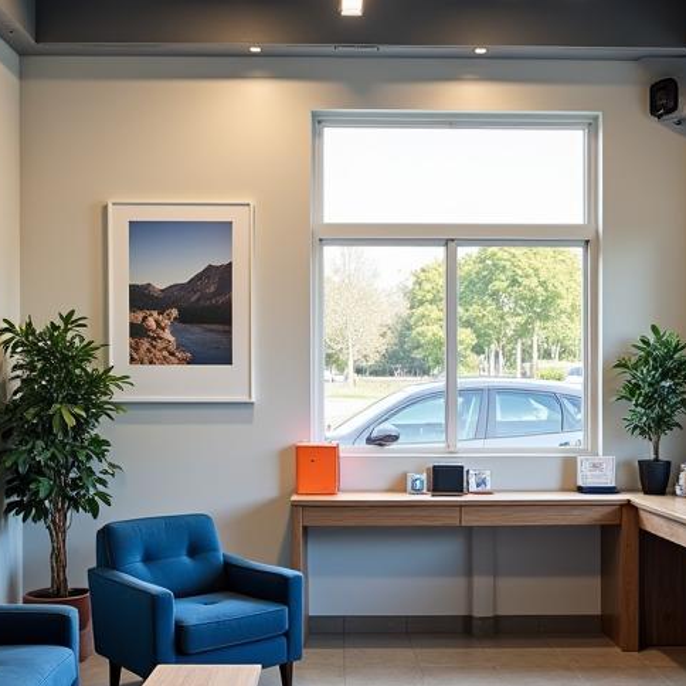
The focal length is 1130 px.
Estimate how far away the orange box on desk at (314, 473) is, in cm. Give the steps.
Edge pixels: (317, 443), (317, 497)
Physical size ≈ 31.8 cm
Size in the image = 497 - 443 = 54 px
Distance from the camera = focal length × physical size / size in the image = 1130 × 31.8 / 54 = 665.4 cm
